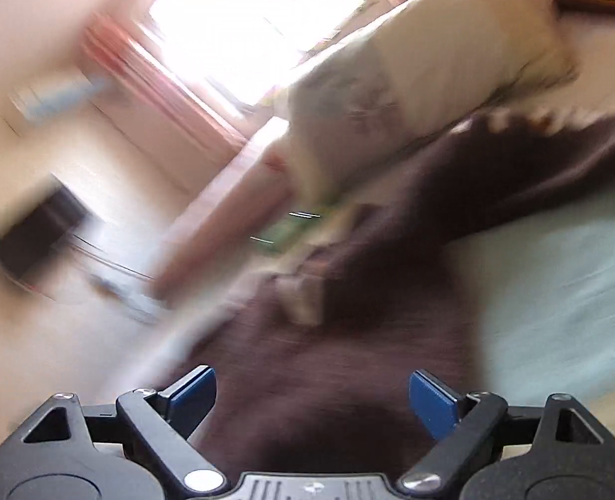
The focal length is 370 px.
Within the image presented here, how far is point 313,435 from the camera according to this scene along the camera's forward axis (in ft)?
0.988

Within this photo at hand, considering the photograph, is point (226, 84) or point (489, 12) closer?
point (489, 12)

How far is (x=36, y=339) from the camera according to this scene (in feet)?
5.024

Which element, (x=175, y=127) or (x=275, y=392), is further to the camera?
(x=175, y=127)

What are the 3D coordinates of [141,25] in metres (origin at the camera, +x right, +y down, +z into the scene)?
(-1.475, -2.046, 2.684)

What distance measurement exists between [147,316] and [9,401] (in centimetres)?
99.8

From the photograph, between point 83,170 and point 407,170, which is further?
point 83,170

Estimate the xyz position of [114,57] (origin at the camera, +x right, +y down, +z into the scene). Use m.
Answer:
(-1.674, -1.730, 2.667)

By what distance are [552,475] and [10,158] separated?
8.982ft

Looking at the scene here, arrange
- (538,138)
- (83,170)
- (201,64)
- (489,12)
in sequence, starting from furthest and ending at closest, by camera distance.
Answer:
(201,64) > (83,170) > (489,12) > (538,138)

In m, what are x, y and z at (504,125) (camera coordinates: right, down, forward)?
(0.210, -0.139, 0.352)

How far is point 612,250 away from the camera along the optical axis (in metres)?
0.246

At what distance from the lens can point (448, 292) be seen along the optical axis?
1.195 ft

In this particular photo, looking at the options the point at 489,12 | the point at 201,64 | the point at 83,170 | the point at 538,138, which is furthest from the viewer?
the point at 201,64

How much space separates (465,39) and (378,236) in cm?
40.3

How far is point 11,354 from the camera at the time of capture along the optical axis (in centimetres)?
139.0

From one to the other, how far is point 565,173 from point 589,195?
36 mm

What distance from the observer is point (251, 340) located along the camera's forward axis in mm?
538

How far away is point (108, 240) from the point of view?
216.7 centimetres

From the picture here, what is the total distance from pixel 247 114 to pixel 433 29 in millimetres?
2467

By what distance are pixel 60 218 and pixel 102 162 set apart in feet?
2.129

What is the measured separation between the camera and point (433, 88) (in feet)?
1.933

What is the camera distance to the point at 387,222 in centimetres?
42.4
